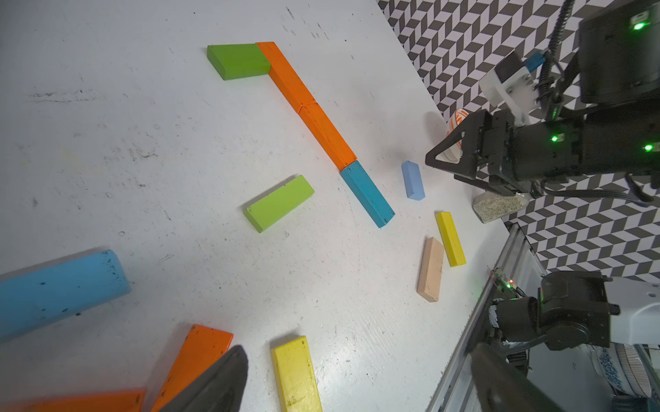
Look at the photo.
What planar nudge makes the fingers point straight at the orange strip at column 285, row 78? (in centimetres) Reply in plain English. Go 8.2 centimeters to the left and 10.7 centimeters up.
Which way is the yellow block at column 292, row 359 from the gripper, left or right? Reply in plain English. I'm going with left.
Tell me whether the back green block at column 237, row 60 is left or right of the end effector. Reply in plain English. Going by the photo, left.
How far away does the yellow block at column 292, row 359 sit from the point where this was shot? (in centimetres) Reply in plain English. 19.3 centimeters or so.
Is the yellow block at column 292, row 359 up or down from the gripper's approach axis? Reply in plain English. For pointing at the yellow block at column 292, row 359, the required vertical shift in the tool frame is down.
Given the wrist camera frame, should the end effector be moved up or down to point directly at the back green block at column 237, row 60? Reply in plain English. That's a move up.
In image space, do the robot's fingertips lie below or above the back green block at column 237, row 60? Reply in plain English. The robot's fingertips appear below the back green block at column 237, row 60 in the photo.
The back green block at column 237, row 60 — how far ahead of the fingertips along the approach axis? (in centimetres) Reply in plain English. 25.0 centimeters along the approach axis.
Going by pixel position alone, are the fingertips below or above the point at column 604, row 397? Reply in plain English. In the picture, the fingertips are above the point at column 604, row 397.
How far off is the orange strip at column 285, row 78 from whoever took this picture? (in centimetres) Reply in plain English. About 29.6 centimeters from the camera.
